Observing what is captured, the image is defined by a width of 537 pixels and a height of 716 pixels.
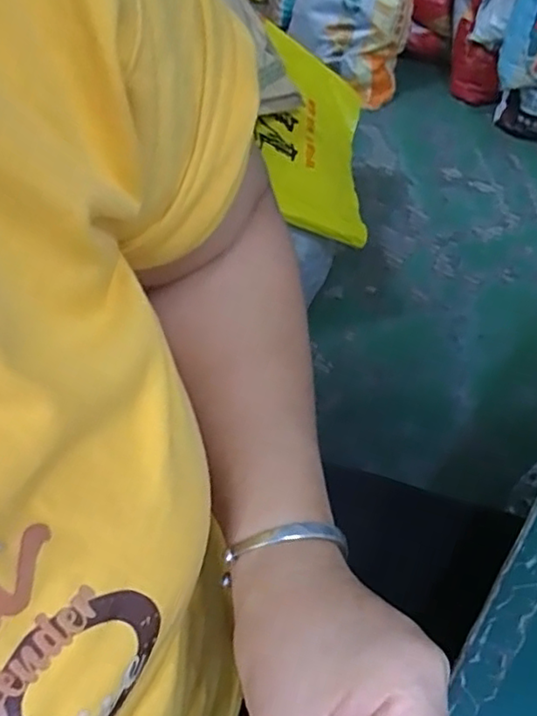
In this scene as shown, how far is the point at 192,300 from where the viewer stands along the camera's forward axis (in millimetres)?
276

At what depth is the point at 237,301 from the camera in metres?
0.282

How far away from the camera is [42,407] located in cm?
14.4

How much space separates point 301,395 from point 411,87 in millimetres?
1900

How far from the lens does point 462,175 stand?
1.579 metres

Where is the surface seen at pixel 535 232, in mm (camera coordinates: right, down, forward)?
(621, -281, 1403)

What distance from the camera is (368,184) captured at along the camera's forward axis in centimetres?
162.2

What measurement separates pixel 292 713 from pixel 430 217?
56.40 inches

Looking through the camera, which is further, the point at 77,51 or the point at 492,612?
the point at 492,612

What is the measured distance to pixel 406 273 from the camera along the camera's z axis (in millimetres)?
1396

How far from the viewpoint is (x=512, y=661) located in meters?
0.244

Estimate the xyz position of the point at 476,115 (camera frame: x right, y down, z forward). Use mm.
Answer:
(575, -641, 1726)

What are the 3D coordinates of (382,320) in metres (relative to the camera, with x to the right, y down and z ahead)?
(0.253, -0.072, 1.341)

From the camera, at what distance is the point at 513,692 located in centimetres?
23.6

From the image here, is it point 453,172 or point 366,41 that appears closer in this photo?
point 453,172

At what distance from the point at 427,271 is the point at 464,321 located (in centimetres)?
16.4

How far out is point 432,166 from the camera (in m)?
1.644

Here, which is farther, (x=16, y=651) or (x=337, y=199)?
(x=337, y=199)

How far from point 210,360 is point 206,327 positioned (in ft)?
0.048

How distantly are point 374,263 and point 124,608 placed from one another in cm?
131.2

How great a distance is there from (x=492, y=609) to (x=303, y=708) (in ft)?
0.385

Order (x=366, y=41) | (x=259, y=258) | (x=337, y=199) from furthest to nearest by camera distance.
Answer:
(x=366, y=41) > (x=337, y=199) > (x=259, y=258)

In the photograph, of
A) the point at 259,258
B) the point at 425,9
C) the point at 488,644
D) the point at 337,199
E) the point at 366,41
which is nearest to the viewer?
the point at 488,644
